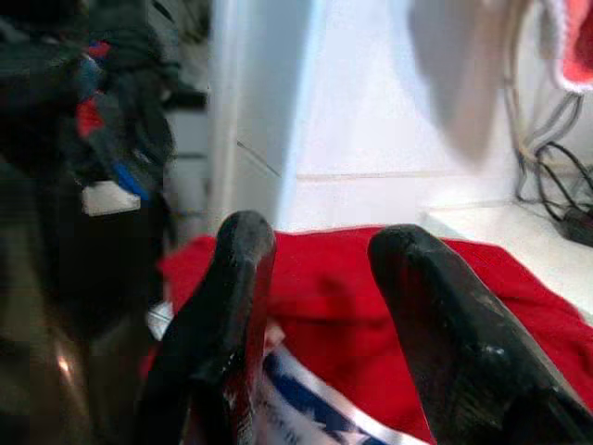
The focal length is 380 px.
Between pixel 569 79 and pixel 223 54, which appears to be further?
pixel 223 54

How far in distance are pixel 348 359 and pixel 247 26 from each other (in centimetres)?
33.4

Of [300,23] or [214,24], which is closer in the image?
[300,23]

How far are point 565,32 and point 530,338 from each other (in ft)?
0.907

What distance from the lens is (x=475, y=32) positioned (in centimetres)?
35.0

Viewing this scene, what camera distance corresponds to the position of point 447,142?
1.347ft

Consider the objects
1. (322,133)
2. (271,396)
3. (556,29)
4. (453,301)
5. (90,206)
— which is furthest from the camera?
(90,206)

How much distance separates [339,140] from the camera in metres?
0.344

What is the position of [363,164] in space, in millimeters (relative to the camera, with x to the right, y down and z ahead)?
(68, -52, 372)

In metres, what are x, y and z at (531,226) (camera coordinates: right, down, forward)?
(0.333, 0.014, 0.527)

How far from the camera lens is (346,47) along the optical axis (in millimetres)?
302

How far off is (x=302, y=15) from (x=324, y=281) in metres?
0.231

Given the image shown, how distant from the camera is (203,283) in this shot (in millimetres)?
70

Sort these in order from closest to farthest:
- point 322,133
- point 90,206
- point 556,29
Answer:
point 556,29 < point 322,133 < point 90,206

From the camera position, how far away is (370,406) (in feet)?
0.463

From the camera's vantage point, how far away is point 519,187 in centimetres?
52.0

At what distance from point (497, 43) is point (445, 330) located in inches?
15.64

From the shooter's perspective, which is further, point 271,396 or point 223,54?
point 223,54

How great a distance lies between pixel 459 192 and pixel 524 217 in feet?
0.524

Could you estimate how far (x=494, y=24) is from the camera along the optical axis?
35.3 cm

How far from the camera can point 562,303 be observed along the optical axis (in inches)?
7.70

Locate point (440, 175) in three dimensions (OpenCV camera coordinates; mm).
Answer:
(168, -48, 434)
